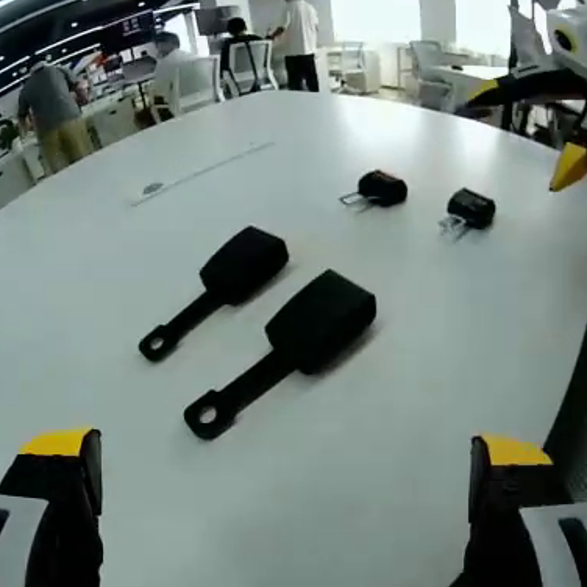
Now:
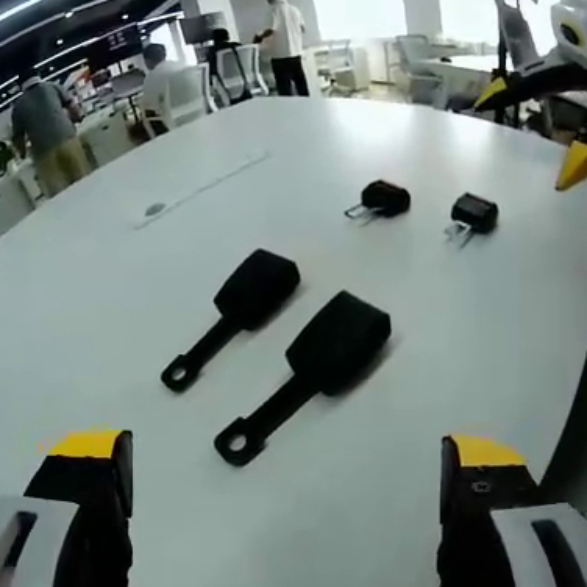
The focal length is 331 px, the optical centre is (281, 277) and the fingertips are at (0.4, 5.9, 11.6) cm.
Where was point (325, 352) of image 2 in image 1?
[306, 330]
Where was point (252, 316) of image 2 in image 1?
[236, 291]
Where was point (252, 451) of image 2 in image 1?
[222, 425]
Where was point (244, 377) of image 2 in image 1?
[221, 350]
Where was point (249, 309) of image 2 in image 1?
[233, 284]
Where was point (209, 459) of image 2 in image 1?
[178, 431]
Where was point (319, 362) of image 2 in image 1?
[299, 340]
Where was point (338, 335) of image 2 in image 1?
[321, 313]
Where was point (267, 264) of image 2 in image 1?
[256, 241]
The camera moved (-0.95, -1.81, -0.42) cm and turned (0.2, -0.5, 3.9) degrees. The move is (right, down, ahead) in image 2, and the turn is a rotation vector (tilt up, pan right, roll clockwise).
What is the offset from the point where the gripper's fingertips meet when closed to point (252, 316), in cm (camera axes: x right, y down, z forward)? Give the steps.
Same point in image 1: (236, 291)
Lens distortion: small
With the camera's turn undone = (236, 291) rotated by (-0.2, 0.5, -3.9) degrees = (240, 295)
Disparity in y = 295 - 316 = -21 px
Pixels from centre = 295 - 277 = 18 px
Depth = (focal length × move down - pixels from centre × move ahead) / disparity = (331 × (-1.81) - 18 × (-0.42)) / (-21) = (-599.11 - (-7.56)) / (-21) = -591.55 / (-21) = 28.2 cm
Right of the camera = (x - centre x) × depth / focal length = (252 - 281) × 28.2 / 331 = -2.5 cm
Down from the camera = (y - centre y) × depth / focal length = (316 - 277) × 28.2 / 331 = 3.3 cm
From the fingertips = (right, down, depth) - fingertips = (-2.5, 3.3, 28.2) - (0.4, 5.9, 11.6) = (-2.9, -2.6, 16.6) cm
If I closed now, would that point be between the fingertips? no
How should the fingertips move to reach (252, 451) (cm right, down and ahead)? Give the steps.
Same point in image 1: (222, 425)
Lens distortion: too large to triangulate
Depth by eye ≈ 19.5 cm
Right of the camera ≈ -1.9 cm
Down from the camera ≈ 11.4 cm
From the fingertips = (right, down, depth) - fingertips = (-1.9, 11.4, 19.5) - (0.4, 5.9, 11.6) = (-2.3, 5.5, 7.9) cm
If I closed now, would that point be between the fingertips? no
